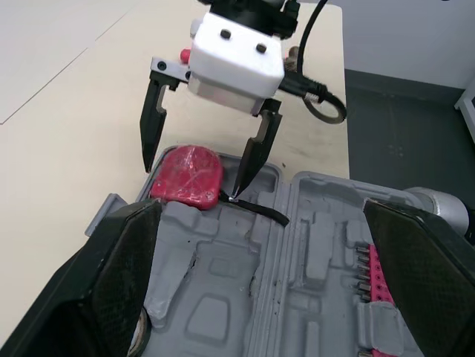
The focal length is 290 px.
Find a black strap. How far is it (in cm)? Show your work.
Location: (259, 210)
Edges: (219, 194), (289, 222)
Span in the image = √((289 - 219)² + (222 - 194)²) = 75 px
True span ≈ 6.6 cm
Distance = focal length · true span / span in the image = 290 · 6.6 / 75 = 25.5 cm
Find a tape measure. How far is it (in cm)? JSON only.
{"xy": [185, 172], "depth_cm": 26.6}
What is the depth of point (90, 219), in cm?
25.8
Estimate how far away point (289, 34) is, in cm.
21.0
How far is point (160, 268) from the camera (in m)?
0.221
